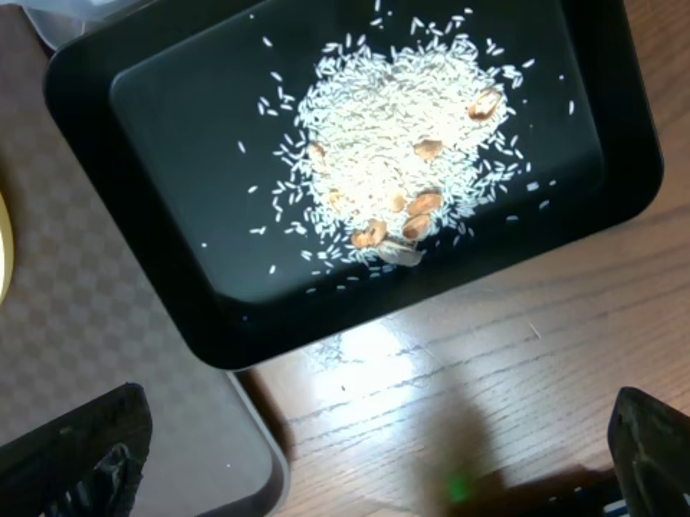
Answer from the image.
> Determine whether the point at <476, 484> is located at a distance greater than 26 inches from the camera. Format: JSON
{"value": false}
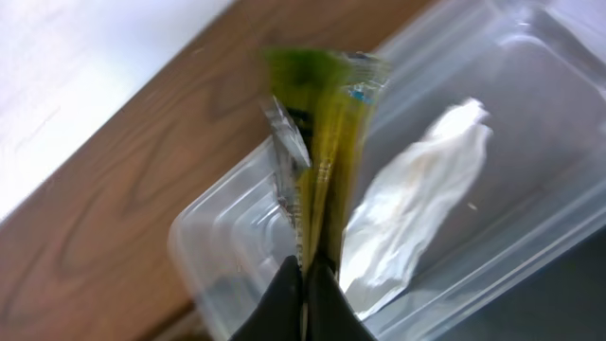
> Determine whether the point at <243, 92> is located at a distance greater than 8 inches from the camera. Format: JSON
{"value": true}
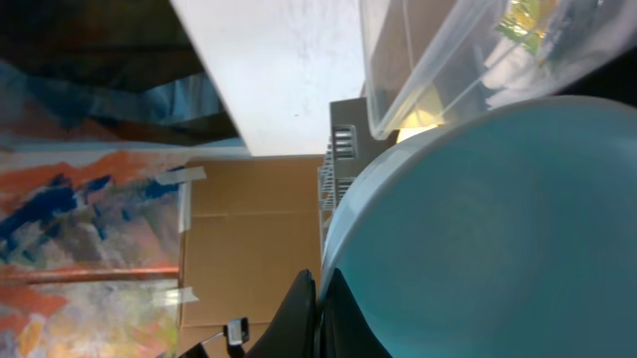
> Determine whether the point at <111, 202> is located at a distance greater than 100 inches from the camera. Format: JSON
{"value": false}
